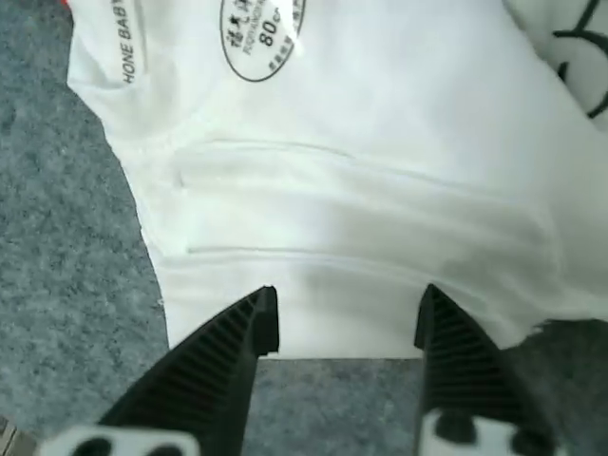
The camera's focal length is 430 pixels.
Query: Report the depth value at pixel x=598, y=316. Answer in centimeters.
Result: about 13.8 cm
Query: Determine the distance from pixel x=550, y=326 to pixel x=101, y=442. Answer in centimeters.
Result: about 13.6 cm
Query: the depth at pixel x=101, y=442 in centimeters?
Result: about 7.1 cm
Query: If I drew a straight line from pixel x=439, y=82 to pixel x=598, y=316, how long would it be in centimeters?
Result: about 9.1 cm
